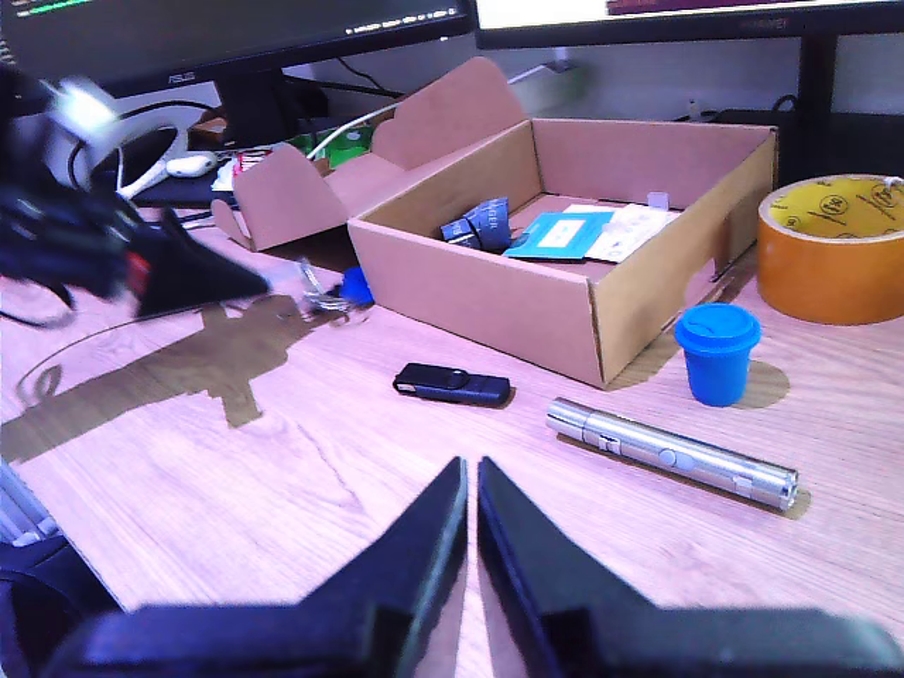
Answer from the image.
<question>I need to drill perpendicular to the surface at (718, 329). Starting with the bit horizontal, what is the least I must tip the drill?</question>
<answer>88°.</answer>
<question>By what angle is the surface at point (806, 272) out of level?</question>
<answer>89°.</answer>
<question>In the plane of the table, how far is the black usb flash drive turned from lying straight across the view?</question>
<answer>28°.</answer>
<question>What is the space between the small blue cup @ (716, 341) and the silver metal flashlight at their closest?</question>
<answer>3.6 centimetres.</answer>
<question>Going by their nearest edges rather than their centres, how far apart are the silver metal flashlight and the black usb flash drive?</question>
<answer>3.6 centimetres.</answer>
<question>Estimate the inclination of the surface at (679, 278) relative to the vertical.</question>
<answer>0°.</answer>
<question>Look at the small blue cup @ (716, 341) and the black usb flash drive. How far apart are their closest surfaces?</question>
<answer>8.9 centimetres.</answer>
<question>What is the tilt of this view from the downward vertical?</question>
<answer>56°.</answer>
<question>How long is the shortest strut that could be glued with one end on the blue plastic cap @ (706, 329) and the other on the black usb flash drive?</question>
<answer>8.9 centimetres.</answer>
